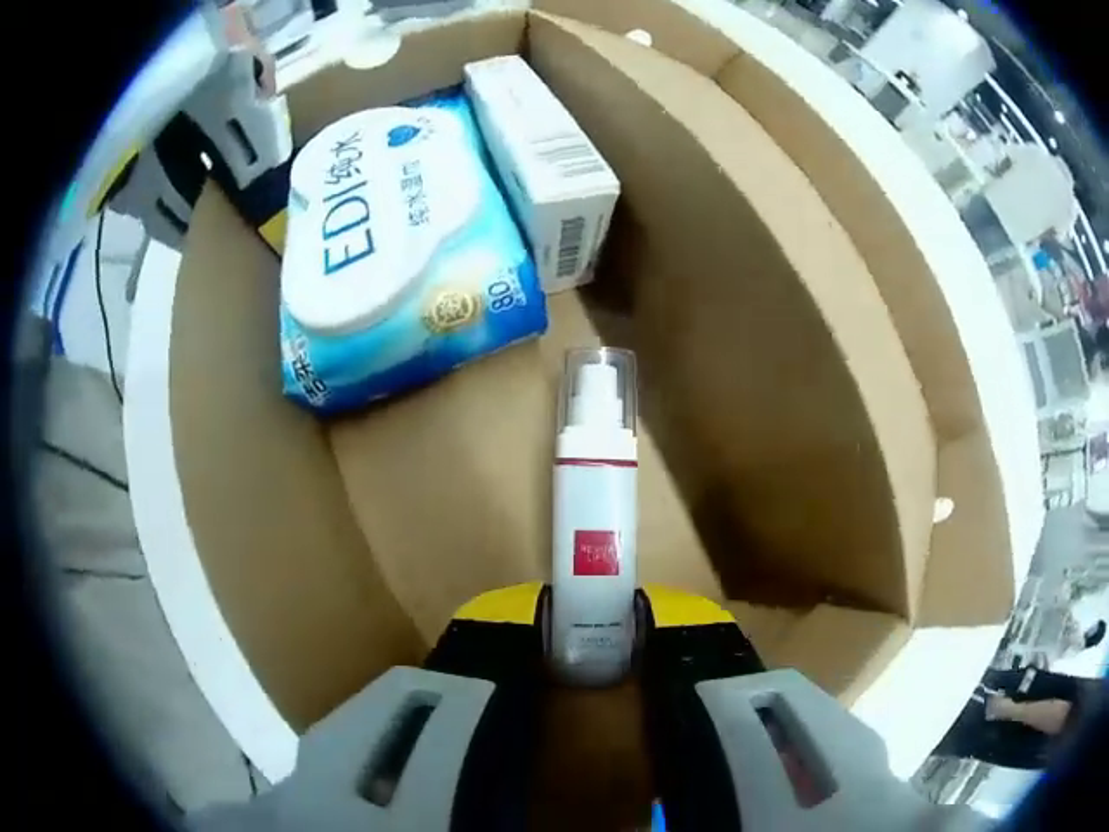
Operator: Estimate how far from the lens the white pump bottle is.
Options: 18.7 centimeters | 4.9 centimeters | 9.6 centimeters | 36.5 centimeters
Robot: 9.6 centimeters
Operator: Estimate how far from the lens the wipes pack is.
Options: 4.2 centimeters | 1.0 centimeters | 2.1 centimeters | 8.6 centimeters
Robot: 8.6 centimeters
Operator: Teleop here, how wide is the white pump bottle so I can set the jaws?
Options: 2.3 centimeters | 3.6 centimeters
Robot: 2.3 centimeters
